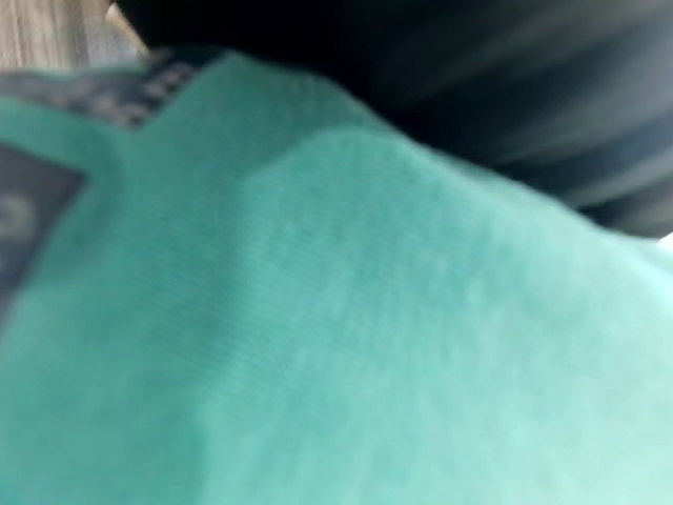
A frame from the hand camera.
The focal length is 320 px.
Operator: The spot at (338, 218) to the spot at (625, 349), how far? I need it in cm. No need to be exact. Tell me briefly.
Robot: A string stretched from the spot at (338, 218) to the spot at (625, 349) would measure 5 centimetres.
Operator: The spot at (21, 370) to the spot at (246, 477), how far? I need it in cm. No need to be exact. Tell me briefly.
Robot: A string stretched from the spot at (21, 370) to the spot at (246, 477) would measure 4 centimetres.
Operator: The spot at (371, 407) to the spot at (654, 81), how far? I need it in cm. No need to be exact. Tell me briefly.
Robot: A string stretched from the spot at (371, 407) to the spot at (654, 81) would measure 8 centimetres.
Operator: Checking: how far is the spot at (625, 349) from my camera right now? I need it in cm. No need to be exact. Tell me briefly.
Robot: The spot at (625, 349) sits 5 centimetres from the camera.
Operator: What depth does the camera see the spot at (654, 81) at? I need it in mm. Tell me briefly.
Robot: From the viewpoint of this photo, the spot at (654, 81) is 60 millimetres away.
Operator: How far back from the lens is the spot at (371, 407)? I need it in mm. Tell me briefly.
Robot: The spot at (371, 407) sits 44 millimetres from the camera.
